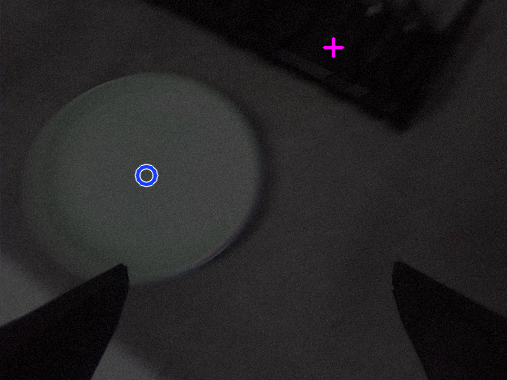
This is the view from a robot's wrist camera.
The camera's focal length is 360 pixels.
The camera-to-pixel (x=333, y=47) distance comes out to 37.2 cm.
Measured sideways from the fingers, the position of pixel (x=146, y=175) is 11.4 cm left.
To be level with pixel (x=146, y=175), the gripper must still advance 23.8 cm.
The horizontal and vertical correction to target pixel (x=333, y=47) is 7.7 cm right and 7.4 cm up.
